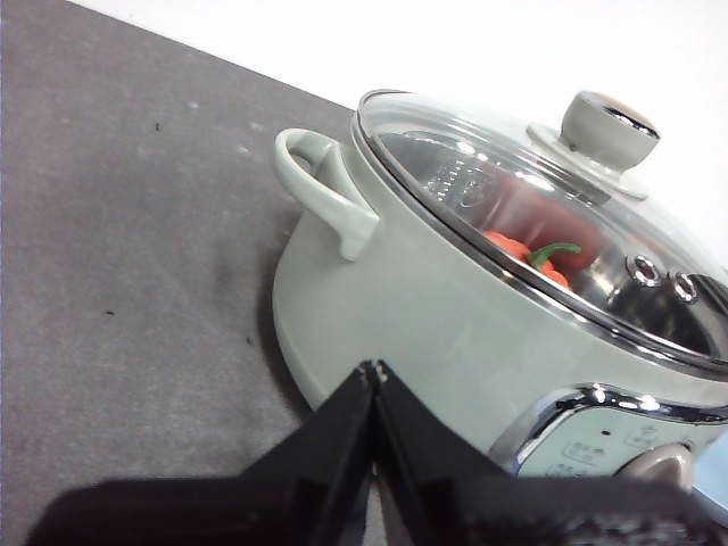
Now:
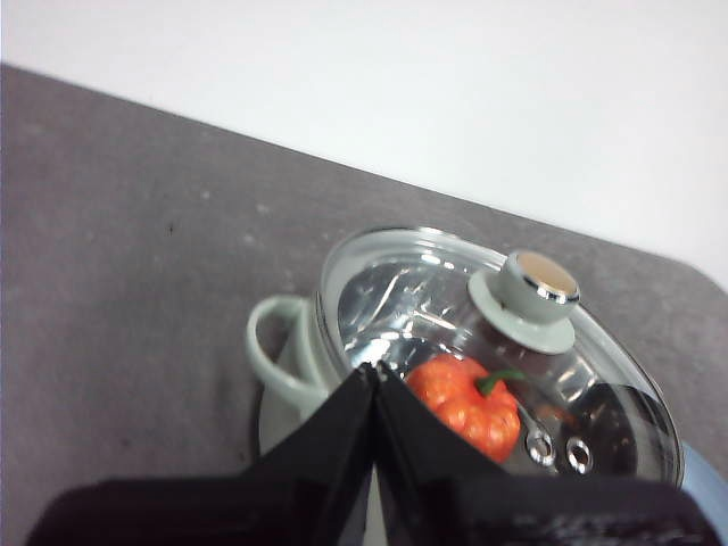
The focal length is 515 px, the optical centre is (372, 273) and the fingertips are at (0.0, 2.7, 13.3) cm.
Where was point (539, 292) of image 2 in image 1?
[621, 120]
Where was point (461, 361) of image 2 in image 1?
[506, 240]
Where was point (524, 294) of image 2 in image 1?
[603, 123]
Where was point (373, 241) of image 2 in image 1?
[407, 108]
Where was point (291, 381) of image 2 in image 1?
[335, 194]
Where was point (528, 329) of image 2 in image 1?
[602, 170]
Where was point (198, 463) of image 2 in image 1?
[199, 343]
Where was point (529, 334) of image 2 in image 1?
[604, 175]
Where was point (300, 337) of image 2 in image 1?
[336, 167]
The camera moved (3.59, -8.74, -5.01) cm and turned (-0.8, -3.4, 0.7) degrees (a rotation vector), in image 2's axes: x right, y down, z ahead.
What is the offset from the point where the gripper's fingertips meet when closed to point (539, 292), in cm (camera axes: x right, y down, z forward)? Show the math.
Match in image 1: (621, 120)
Lens distortion: small
With the camera's turn undone = (621, 120) rotated by (0.8, 3.4, -0.7) degrees = (659, 104)
Shift in y = 104 - 292 = -188 px
Pixels from centre = 104 - 273 = -169 px
Depth = (focal length × move down - pixels from centre × move ahead) / shift = (515 × (-8.74) - (-169) × (-5.01)) / (-188) = (-4501.1 - 846.69) / (-188) = -5347.79 / (-188) = 28.4 cm
Right of the camera = (x - centre x) × depth / focal length = (539 - 372) × 28.4 / 515 = 9.2 cm
Down from the camera = (y - centre y) × depth / focal length = (292 - 273) × 28.4 / 515 = 1.0 cm
Offset = (right, down, depth) - fingertips = (9.2, 1.0, 28.4) - (0.0, 2.7, 13.3) = (9.2, -1.7, 15.1) cm
Is that point where the fingertips would close? no
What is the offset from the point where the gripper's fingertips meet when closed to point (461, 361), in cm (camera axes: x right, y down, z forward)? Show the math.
Match in image 1: (506, 240)
Lens distortion: small
With the camera's turn undone = (506, 240) rotated by (0.8, 3.4, -0.7) degrees = (539, 230)
Shift in y = 230 - 361 = -131 px
Pixels from centre = 230 - 273 = -43 px
Depth = (focal length × move down - pixels from centre × move ahead) / shift = (515 × (-8.74) - (-43) × (-5.01)) / (-131) = (-4501.1 - 215.43) / (-131) = -4716.53 / (-131) = 36.0 cm
Right of the camera = (x - centre x) × depth / focal length = (461 - 372) × 36.0 / 515 = 6.2 cm
Down from the camera = (y - centre y) × depth / focal length = (361 - 273) × 36.0 / 515 = 6.2 cm
Offset = (right, down, depth) - fingertips = (6.2, 6.2, 36.0) - (0.0, 2.7, 13.3) = (6.2, 3.5, 22.7) cm
Is that point where the fingertips would close? no
